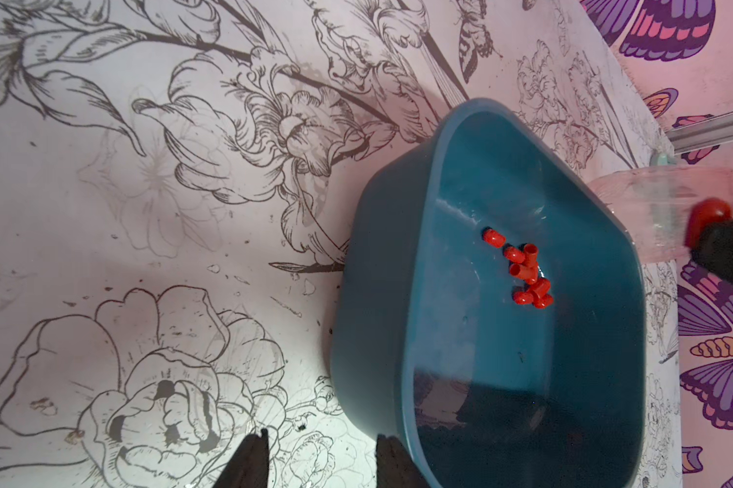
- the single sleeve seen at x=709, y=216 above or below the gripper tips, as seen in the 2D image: above
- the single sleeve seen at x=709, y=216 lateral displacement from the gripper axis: right by 0.31 metres
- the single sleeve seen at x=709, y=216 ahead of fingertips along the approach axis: 0.19 metres
